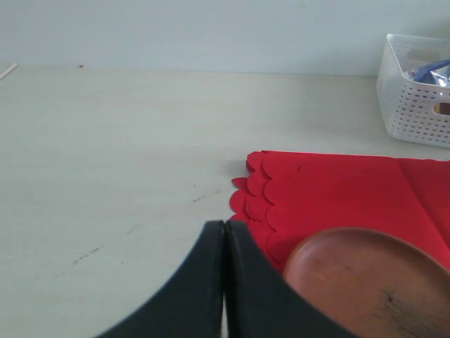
What's the approach-axis offset to the white perforated basket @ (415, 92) from the fingertips? Use cm. No need to be exact.

33

Does the plate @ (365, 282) lie closer than 49 centimetres to the tips of the claw?

Yes.

Would you say the white perforated basket is left or right of the gripper?

right

